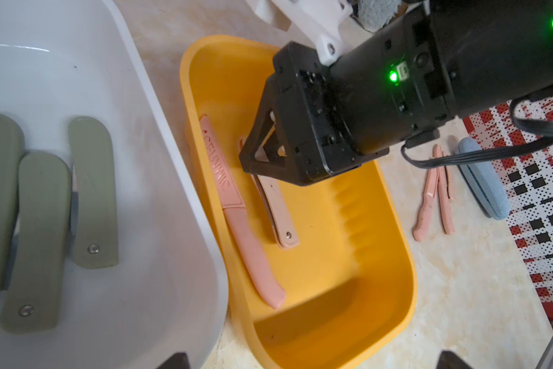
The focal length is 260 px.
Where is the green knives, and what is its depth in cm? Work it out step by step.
Location: (38, 239)
Edges: (27, 333), (49, 153)
Size in the image = sqrt((49 - 27)^2 + (333 - 153)^2) = 181 px
True size ≈ 9.9 cm
Depth = focal length * true size / size in the image = 260 * 9.9 / 181 = 14.2 cm
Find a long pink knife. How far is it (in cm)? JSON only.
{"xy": [243, 235], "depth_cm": 21.7}
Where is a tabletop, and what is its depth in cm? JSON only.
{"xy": [456, 310], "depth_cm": 35.5}
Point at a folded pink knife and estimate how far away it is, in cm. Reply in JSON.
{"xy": [282, 216], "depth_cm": 22.9}
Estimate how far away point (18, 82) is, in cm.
16.8
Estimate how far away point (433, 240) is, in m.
0.375
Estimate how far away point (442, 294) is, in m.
0.349
